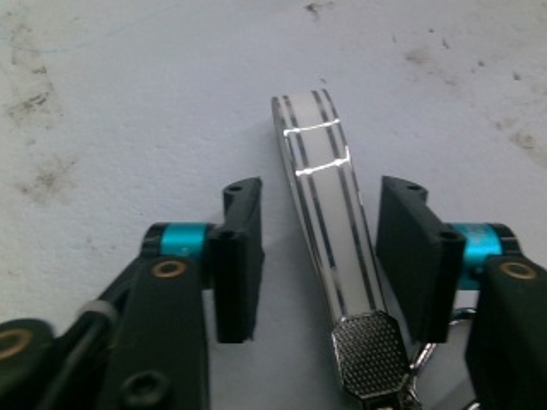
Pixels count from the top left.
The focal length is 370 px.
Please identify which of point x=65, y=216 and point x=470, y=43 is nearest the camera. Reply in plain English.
Closer: point x=65, y=216
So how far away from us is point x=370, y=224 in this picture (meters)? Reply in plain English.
Looks like 0.104 metres.
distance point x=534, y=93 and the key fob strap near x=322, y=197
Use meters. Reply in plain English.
It's about 0.101 metres.
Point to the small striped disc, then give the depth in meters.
I can't spot any small striped disc.
